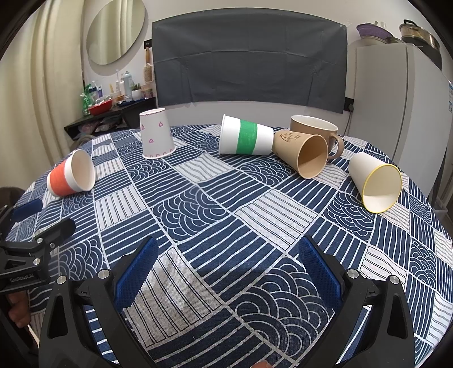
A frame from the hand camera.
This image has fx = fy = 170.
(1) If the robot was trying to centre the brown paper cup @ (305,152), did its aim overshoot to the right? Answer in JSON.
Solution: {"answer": "no"}
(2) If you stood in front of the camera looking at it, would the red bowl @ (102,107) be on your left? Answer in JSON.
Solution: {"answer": "no"}
